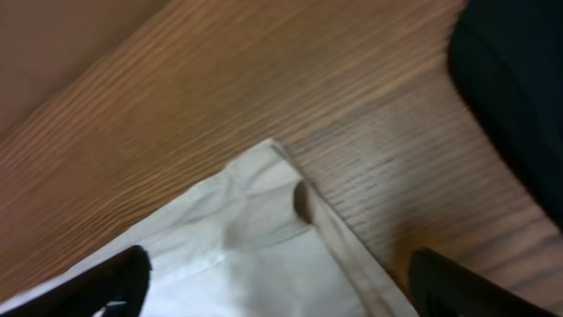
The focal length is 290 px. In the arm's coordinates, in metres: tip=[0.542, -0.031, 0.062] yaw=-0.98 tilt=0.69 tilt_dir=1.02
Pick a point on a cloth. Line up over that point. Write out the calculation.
Cloth: pixel (251, 259)
Going straight down, the gripper lands at: (319, 242)
Offset right in the image ≈ -0.042 m
Offset up in the image ≈ -0.012 m
Image right, in the arm's axes = (cos(yaw), sin(yaw)) = (cos(-0.98), sin(-0.98)) = (0.557, -0.830)
Image up, in the arm's axes = (-sin(yaw), cos(yaw)) = (0.830, 0.557)
Move = offset right × image right + offset up × image up = -0.042 × (0.557, -0.830) + (-0.012) × (0.830, 0.557) = (-0.033, 0.028) m
Target = tip + move = (0.542, -0.031) + (-0.033, 0.028) = (0.509, -0.003) m
Distance to move = √((-0.033)² + 0.028²) = 0.043 m
Already lined up (within 0.02 m)? 0.043 ≥ 0.02, so no
